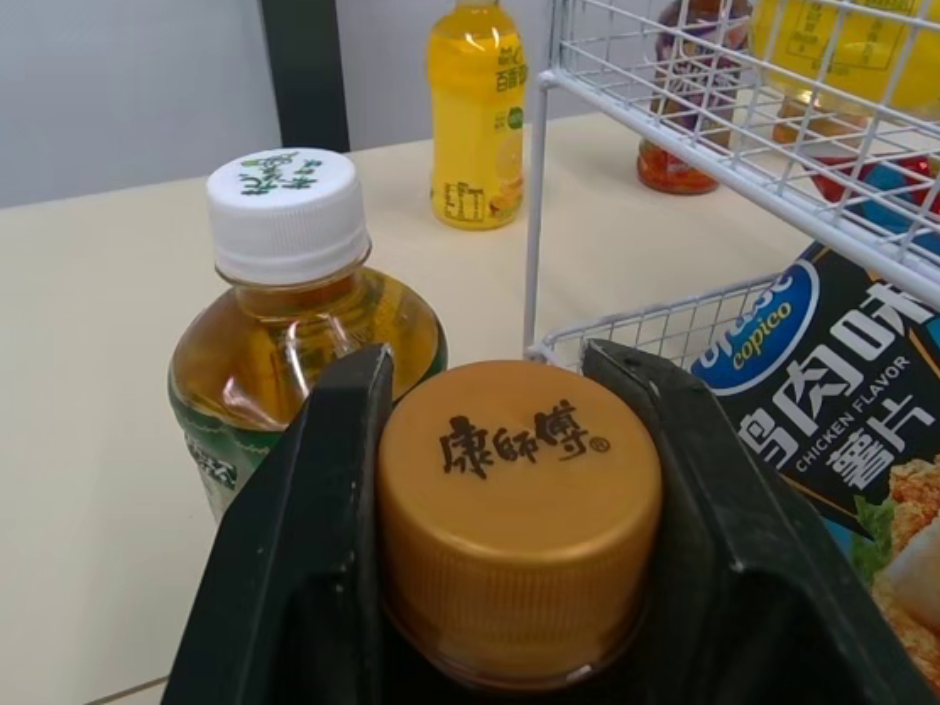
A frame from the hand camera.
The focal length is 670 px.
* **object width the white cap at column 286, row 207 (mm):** 28
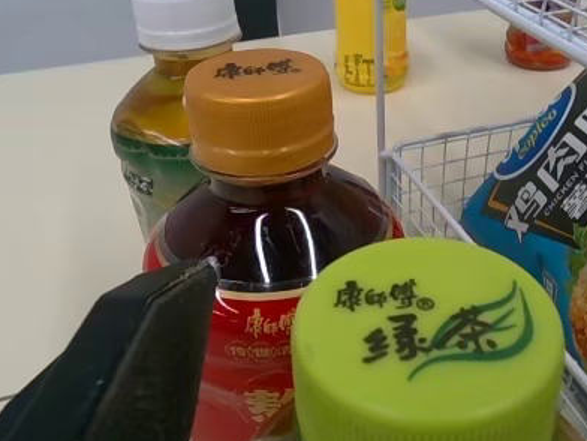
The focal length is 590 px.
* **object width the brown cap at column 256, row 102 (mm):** 29
